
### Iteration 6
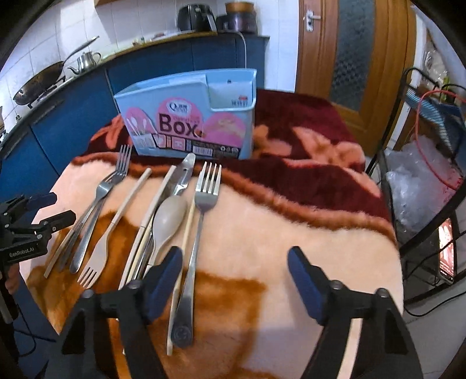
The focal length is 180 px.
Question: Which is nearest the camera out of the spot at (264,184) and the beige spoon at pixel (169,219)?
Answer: beige spoon at pixel (169,219)


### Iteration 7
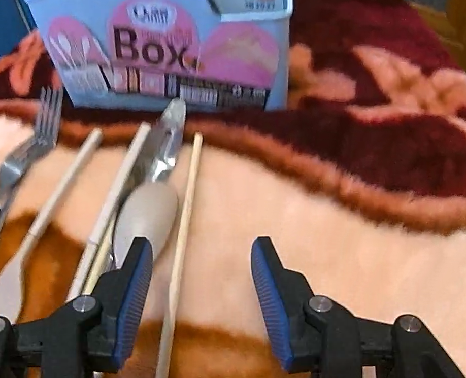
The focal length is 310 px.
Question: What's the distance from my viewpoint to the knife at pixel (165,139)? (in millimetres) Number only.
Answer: 190

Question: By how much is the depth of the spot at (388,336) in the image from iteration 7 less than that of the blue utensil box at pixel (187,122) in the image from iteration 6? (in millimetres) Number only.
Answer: 120


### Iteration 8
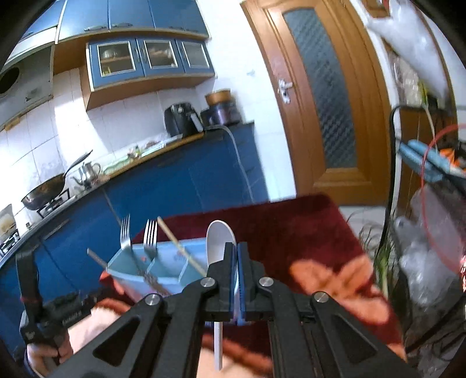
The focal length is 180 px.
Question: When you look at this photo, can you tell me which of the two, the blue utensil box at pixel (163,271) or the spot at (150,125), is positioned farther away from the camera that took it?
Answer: spot at (150,125)

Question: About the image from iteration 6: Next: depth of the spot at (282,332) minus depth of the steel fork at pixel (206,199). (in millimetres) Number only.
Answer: -77

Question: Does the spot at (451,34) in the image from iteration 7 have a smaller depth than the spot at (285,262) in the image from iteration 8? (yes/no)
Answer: no


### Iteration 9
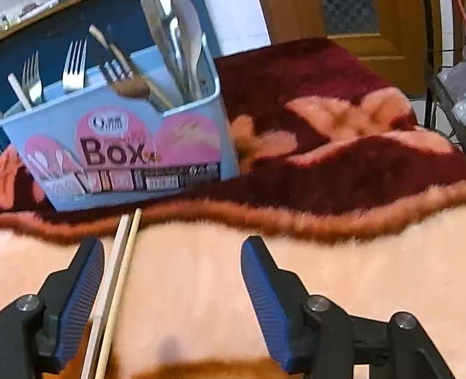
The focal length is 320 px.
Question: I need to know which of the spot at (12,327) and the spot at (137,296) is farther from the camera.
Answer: spot at (137,296)

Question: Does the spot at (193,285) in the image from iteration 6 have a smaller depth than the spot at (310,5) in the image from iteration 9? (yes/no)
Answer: yes

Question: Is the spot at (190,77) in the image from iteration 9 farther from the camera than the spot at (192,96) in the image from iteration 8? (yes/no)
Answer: no

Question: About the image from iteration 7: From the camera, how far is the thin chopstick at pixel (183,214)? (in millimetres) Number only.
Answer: 159

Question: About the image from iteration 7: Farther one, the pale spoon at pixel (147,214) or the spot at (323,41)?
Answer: spot at (323,41)

